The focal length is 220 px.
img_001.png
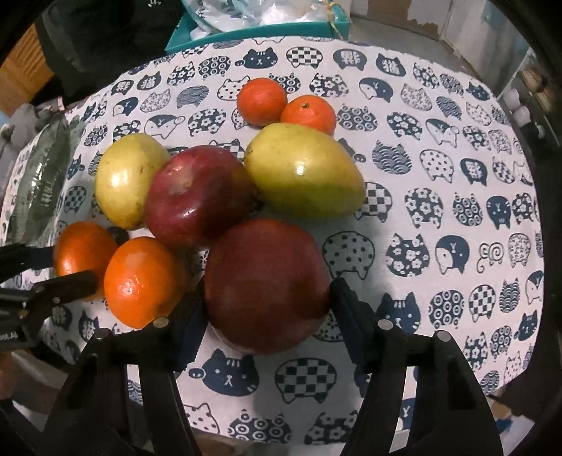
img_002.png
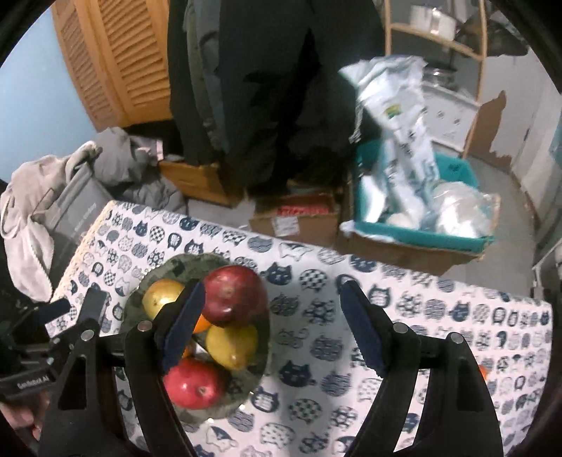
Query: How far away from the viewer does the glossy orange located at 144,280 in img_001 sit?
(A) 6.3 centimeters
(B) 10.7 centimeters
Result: B
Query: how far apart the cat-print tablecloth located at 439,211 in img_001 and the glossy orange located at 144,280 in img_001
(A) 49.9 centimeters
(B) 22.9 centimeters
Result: B
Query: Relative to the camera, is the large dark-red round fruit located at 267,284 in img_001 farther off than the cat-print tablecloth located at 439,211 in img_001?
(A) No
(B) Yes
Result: A
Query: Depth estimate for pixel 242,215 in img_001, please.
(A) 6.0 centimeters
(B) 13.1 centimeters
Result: B
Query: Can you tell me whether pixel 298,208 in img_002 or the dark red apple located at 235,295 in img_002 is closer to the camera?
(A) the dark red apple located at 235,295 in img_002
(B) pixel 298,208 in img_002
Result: A
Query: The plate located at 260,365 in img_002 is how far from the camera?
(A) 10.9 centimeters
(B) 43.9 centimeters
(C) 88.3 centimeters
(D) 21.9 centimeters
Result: D
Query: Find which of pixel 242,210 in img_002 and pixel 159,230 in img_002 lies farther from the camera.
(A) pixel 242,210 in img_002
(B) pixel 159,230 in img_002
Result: A
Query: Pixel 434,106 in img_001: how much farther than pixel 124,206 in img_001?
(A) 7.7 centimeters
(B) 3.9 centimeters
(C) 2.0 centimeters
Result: B
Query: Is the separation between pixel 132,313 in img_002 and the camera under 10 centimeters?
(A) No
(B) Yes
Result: A
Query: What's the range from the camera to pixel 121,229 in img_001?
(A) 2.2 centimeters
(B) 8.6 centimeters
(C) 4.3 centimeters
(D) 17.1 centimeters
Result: D
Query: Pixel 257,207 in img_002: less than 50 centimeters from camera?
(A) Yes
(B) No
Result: B
